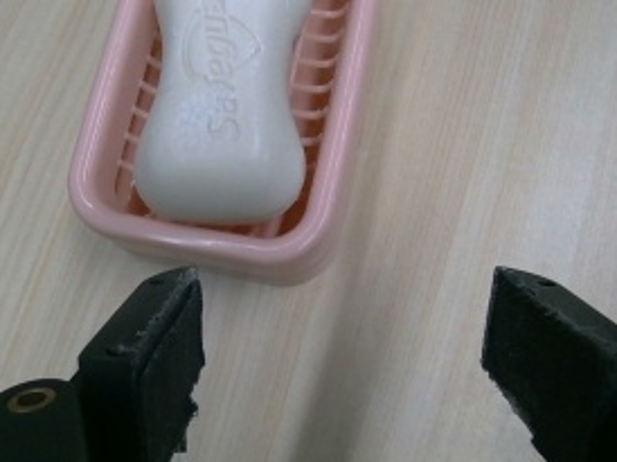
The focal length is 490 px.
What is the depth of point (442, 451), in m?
0.160
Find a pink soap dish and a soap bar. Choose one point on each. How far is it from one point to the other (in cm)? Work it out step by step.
Pink soap dish: pixel (275, 251), depth ≈ 14.3 cm
Soap bar: pixel (219, 154), depth ≈ 13.3 cm
Offset in the image plane ≈ 3.0 cm
Depth offset = 14.3 − 13.3 = 1.0 cm
Total distance = √(offset in the image plane² + depth offset²) = √(3.0² + 1.0²) = 3.2 cm
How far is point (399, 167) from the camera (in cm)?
17.7
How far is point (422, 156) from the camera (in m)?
0.177
